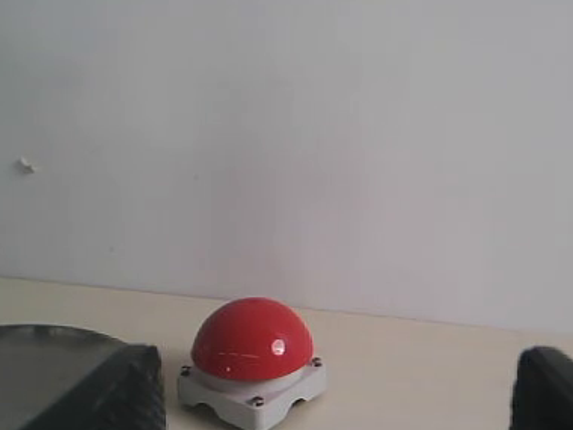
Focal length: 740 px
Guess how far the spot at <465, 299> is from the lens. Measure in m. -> Approximately 0.69 metres.
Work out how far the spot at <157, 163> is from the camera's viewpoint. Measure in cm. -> Approximately 73 centimetres.
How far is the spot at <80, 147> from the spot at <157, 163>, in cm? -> Approximately 8 centimetres.
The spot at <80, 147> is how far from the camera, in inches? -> Approximately 29 inches.
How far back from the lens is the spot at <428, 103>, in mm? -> Approximately 639 millimetres.
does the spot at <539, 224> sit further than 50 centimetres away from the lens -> Yes.
